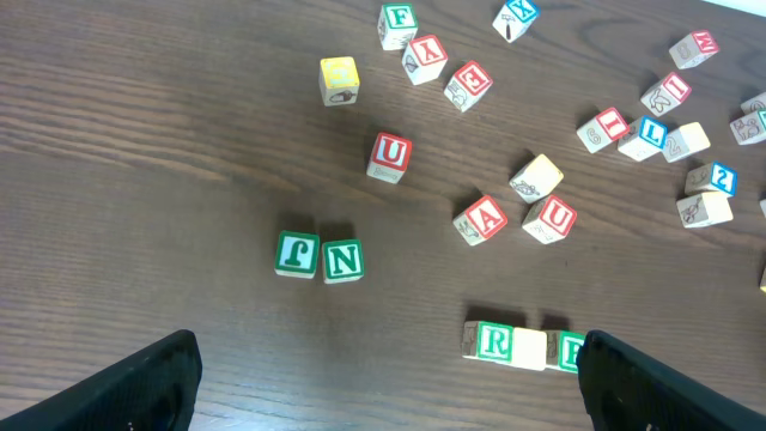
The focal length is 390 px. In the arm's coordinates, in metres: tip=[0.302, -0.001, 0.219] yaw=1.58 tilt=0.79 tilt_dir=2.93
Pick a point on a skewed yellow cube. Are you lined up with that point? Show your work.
Skewed yellow cube: at (339, 77)
Where the gripper would land if it went straight down: (321, 343)
Gap right in the image ~ 0.001 m
Gap up in the image ~ 0.222 m
Image right, in the arm's axes = (cos(yaw), sin(yaw)) = (cos(1.58), sin(1.58)) = (-0.009, 1.000)
Image up, in the arm's axes = (-sin(yaw), cos(yaw)) = (-1.000, -0.009)
Move = gap right * image right + gap up * image up = 0.001 * (-0.009, 1.000) + 0.222 * (-1.000, -0.009) = (-0.222, -0.001) m
New position = tip + move = (0.302, -0.001) + (-0.222, -0.001) = (0.080, -0.002) m
Length of the move = sqrt((-0.222)**2 + (-0.001)**2) = 0.222 m
Lined up (within 0.02 m)? 0.222 >= 0.02, so no
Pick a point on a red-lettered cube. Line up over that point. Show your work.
Red-lettered cube: at (480, 222)
Where the gripper would land if it went straight down: (321, 343)
Gap right in the image ~ 0.127 m
Gap up in the image ~ 0.099 m
Image right, in the arm's axes = (cos(yaw), sin(yaw)) = (cos(1.58), sin(1.58)) = (-0.009, 1.000)
Image up, in the arm's axes = (-sin(yaw), cos(yaw)) = (-1.000, -0.009)
Move = gap right * image right + gap up * image up = 0.127 * (-0.009, 1.000) + 0.099 * (-1.000, -0.009) = (-0.100, 0.126) m
New position = tip + move = (0.302, -0.001) + (-0.100, 0.126) = (0.202, 0.125) m
Length of the move = sqrt((-0.100)**2 + 0.126**2) = 0.161 m
Lined up before moving (within 0.02 m)? 0.161 >= 0.02, so no
